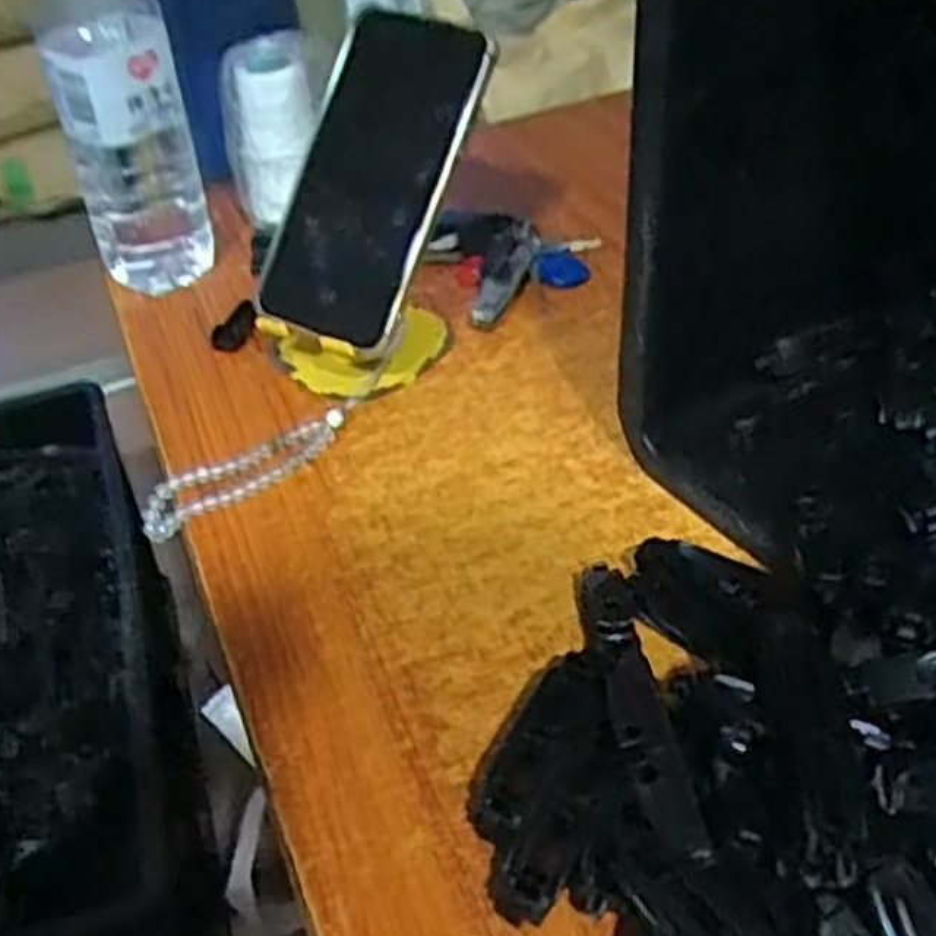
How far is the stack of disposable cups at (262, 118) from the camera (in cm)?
65.3
